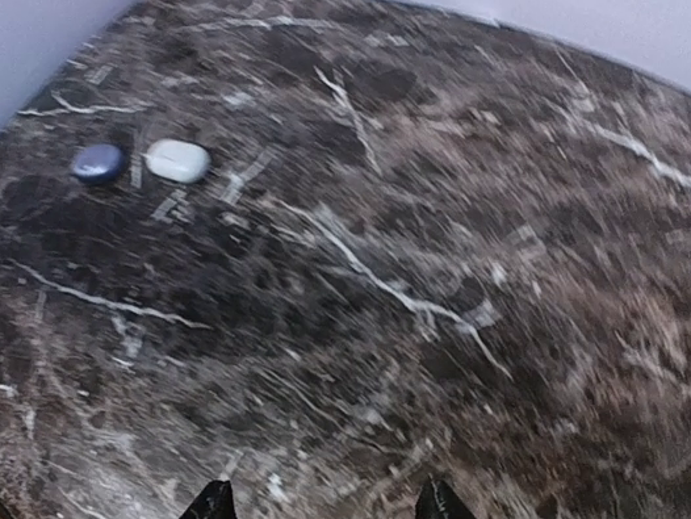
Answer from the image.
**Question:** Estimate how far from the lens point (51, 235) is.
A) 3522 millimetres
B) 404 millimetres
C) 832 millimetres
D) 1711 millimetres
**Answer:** B

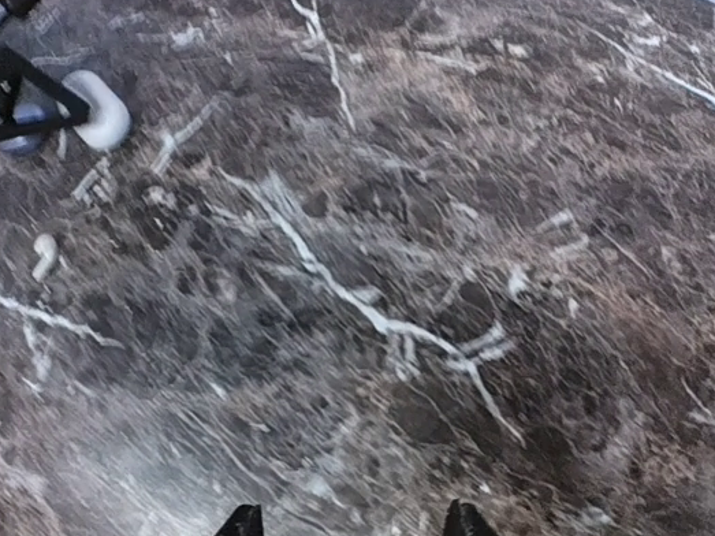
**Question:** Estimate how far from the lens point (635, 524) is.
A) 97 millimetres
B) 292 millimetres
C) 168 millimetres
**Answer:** C

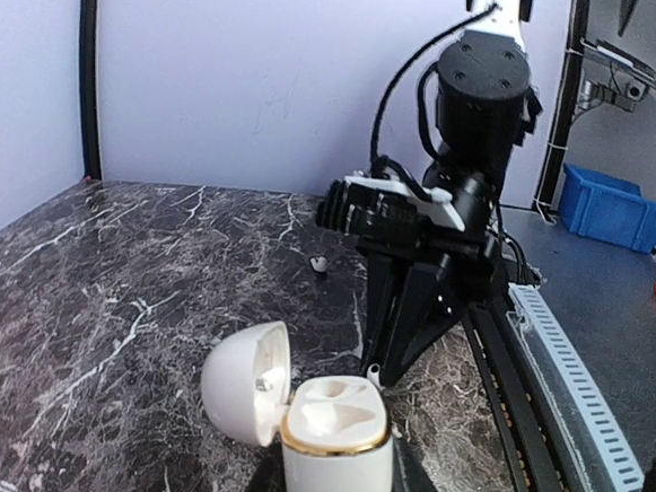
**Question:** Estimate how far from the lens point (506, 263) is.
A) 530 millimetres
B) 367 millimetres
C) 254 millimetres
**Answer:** A

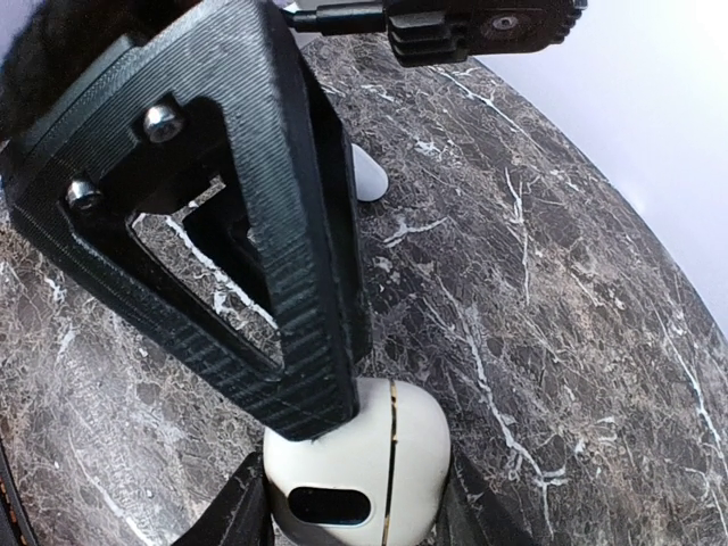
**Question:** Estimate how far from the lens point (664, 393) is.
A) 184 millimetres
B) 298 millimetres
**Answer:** B

